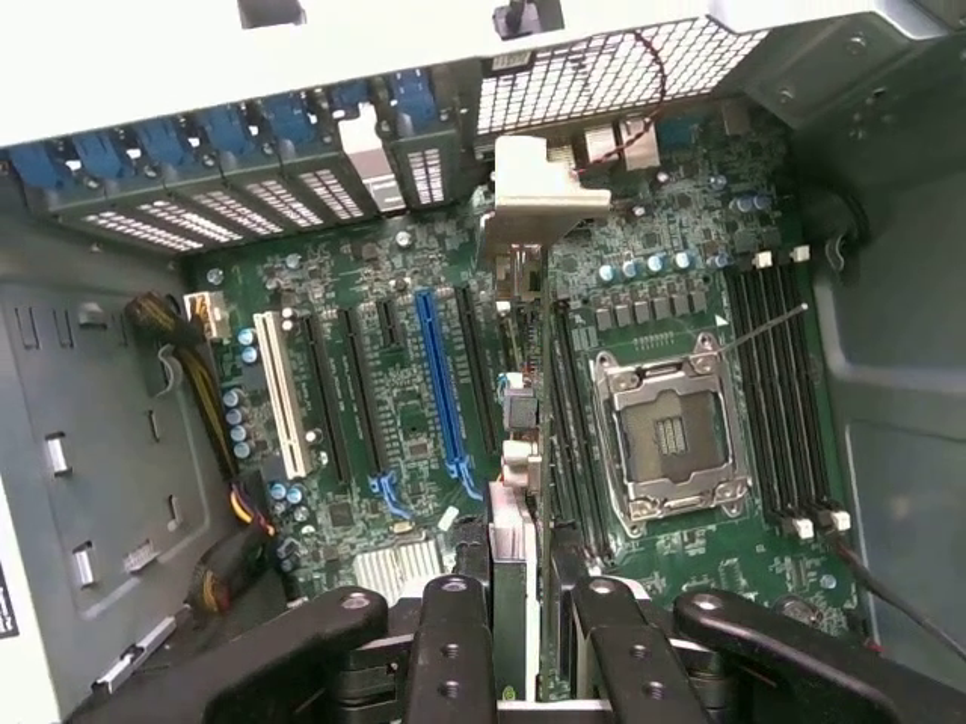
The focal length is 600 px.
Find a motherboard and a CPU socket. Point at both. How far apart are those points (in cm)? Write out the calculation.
Motherboard: at (378, 368), depth ~ 31.2 cm
CPU socket: at (666, 414), depth ~ 31.5 cm
Difference across the image ~ 15.4 cm
Depth difference = 31.5 - 31.2 = 0.3 cm
Total distance = sqrt(difference across the image**2 + depth difference**2) = sqrt(15.4**2 + 0.3**2) = 15.4 cm
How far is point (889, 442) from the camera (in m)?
0.284
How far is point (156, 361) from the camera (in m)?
0.267
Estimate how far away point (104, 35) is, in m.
0.158
